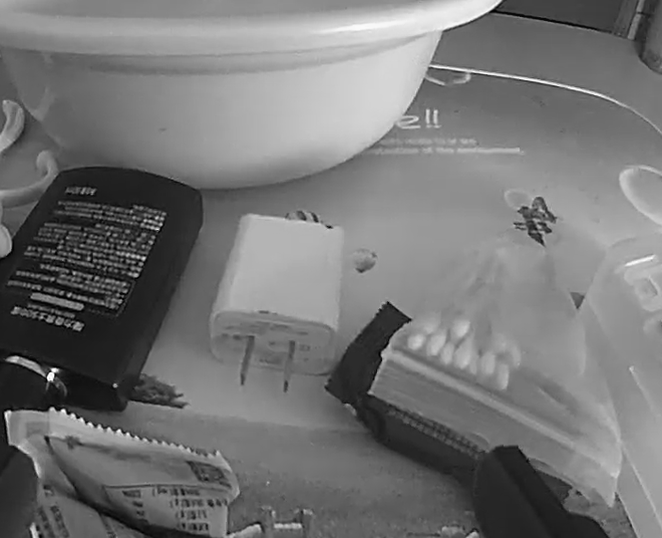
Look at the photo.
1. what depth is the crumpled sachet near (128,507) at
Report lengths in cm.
About 13.0 cm.
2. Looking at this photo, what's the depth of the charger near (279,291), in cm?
Roughly 18.2 cm from the viewpoint.
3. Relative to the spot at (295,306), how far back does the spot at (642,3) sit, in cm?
It's 147.8 cm farther away.
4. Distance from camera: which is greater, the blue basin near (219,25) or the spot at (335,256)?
The spot at (335,256) is farther.
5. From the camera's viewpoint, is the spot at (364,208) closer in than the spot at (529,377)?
No
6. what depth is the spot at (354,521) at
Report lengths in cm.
Its depth is about 16.1 cm.
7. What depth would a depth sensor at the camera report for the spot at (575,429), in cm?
15.6 cm, roughly.
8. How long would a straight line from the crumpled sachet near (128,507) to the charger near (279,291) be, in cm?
7.7 cm or so.
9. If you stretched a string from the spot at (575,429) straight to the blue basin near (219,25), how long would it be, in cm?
14.4 cm or so.
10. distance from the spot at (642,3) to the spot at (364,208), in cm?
Around 190.7 cm, point to point.
